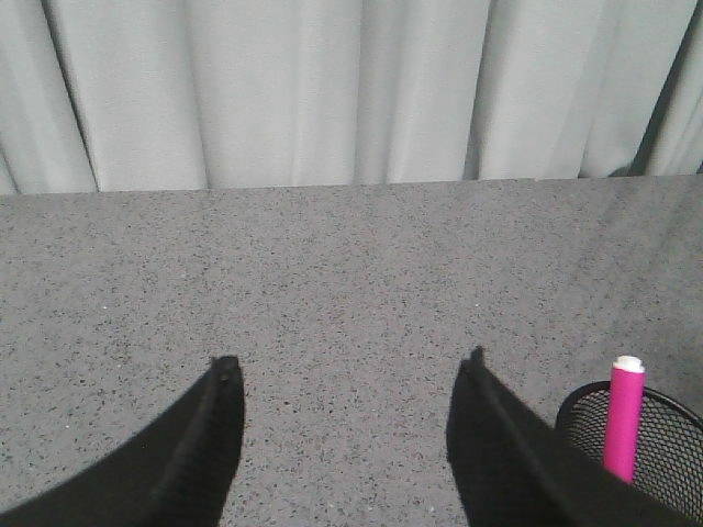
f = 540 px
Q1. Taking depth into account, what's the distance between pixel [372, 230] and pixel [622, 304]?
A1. 0.239 m

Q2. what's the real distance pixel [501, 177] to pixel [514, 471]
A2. 0.605 m

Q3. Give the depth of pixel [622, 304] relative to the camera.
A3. 0.493 m

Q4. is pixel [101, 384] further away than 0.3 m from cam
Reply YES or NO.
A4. YES

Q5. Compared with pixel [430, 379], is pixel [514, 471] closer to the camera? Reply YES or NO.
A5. YES

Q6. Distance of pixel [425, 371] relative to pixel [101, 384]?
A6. 0.230 m

